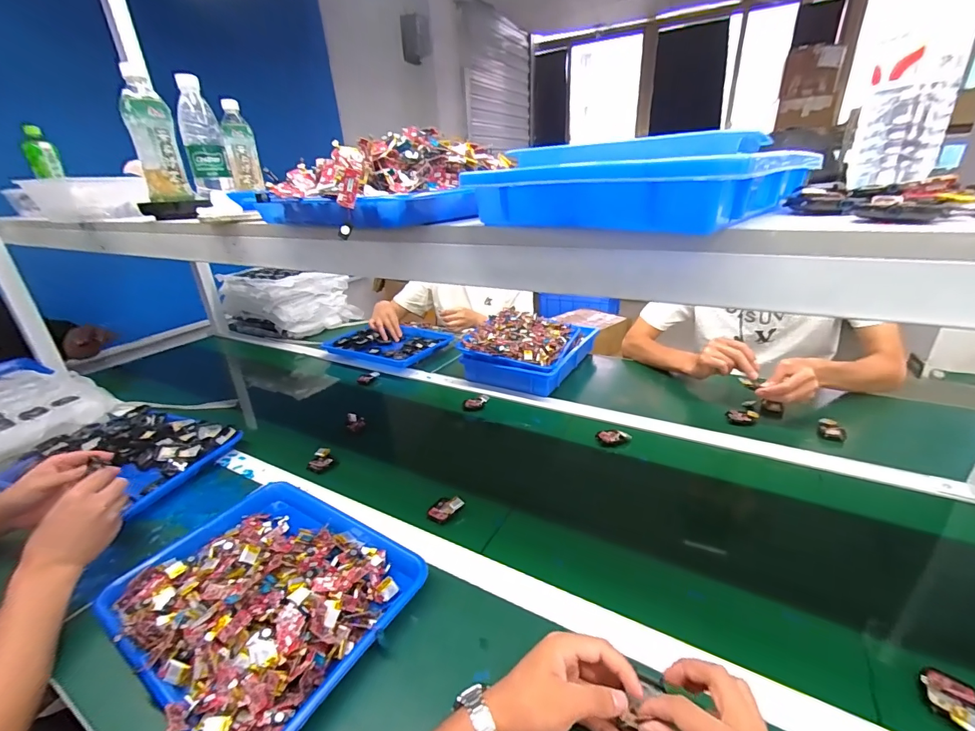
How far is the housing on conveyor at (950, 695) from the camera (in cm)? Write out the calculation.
Opposite edges: (919, 675), (974, 714)
Actual span ~ 6.2 cm
Span in pixels = sqrt((974 - 919)**2 + (714 - 675)**2) = 67 px
Focal length ~ 420 px
Depth = focal length * actual span / span in pixels = 420 * 6.2 / 67 = 38.9 cm
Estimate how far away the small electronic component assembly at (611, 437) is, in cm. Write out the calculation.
Opposite edges: (595, 439), (631, 436)
Actual span ~ 6.7 cm
Span in pixels = sqrt((631 - 595)**2 + (439 - 436)**2) = 36 px
Depth = focal length * actual span / span in pixels = 420 * 6.7 / 36 = 78.2 cm
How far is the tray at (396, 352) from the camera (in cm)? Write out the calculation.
Opposite edges: (322, 345), (447, 345)
Actual span ~ 38.1 cm
Span in pixels = 447 - 322 = 125 px
Depth = focal length * actual span / span in pixels = 420 * 38.1 / 125 = 128.0 cm
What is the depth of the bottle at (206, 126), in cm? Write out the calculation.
Opposite edges: (183, 72), (216, 190)
Actual span ~ 22.4 cm
Span in pixels = sqrt((216 - 183)**2 + (190 - 72)**2) = 123 px
Depth = focal length * actual span / span in pixels = 420 * 22.4 / 123 = 76.5 cm
